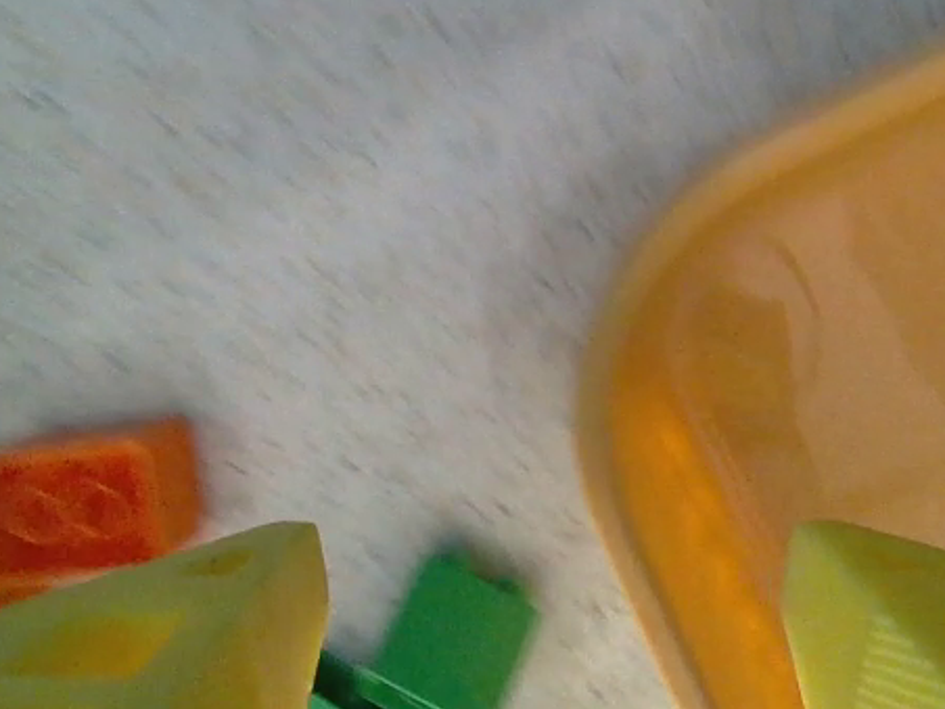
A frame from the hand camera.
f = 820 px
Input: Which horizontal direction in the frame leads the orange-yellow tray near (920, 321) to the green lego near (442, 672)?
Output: Left
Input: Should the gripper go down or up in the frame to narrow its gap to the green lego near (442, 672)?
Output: Down
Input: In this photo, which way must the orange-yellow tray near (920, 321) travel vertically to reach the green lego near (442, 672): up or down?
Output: Down
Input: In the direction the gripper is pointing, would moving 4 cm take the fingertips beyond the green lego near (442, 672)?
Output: No
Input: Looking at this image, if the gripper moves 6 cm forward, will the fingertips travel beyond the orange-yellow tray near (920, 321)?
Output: No
